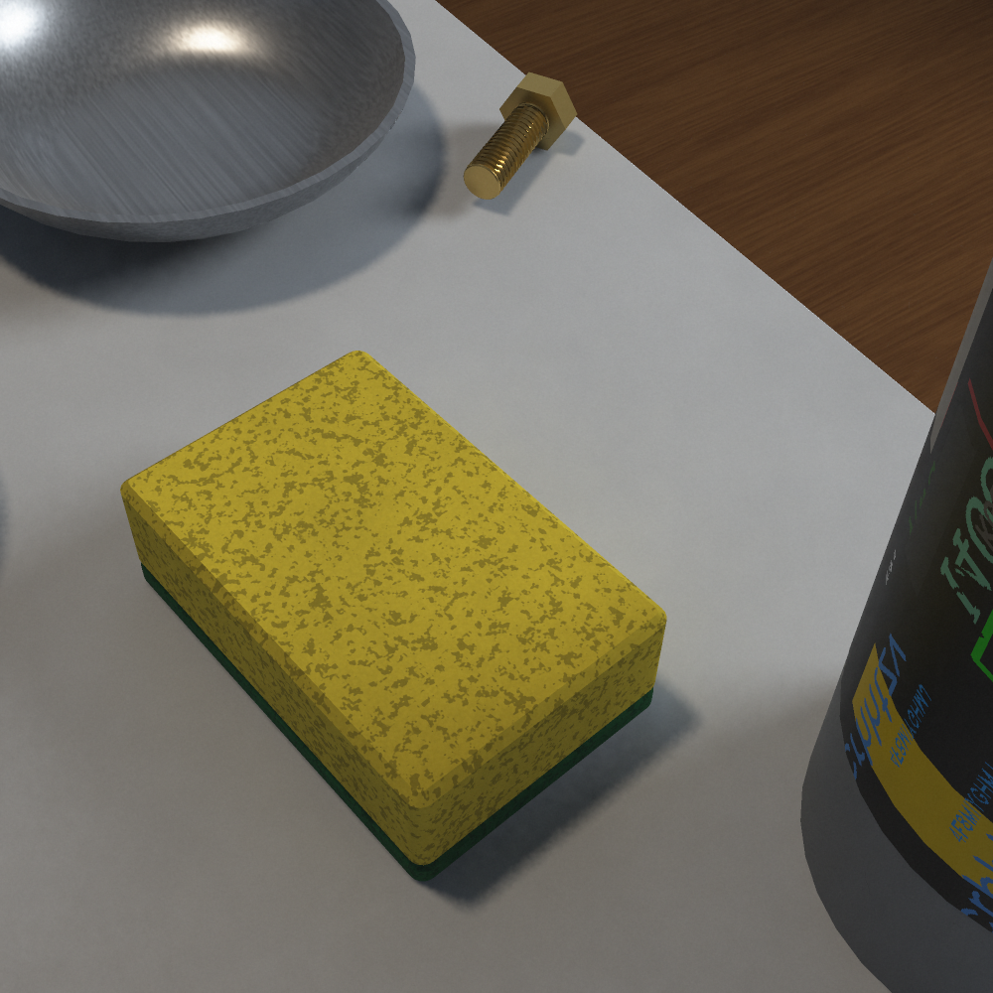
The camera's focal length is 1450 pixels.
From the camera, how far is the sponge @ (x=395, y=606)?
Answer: It's 28.3 centimetres away.
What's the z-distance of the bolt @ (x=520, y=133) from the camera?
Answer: 41.3 centimetres.
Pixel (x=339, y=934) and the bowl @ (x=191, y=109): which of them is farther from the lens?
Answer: Probably the bowl @ (x=191, y=109).
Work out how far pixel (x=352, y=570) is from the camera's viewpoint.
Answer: Maybe 28.9 centimetres.
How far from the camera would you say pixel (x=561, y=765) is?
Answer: That's 29.2 centimetres.
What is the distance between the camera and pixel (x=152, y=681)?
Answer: 30.9 centimetres, roughly.
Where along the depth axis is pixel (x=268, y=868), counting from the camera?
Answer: The camera is 28.3 centimetres from pixel (x=268, y=868).
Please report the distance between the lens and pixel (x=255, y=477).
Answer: About 30.4 centimetres from the camera.
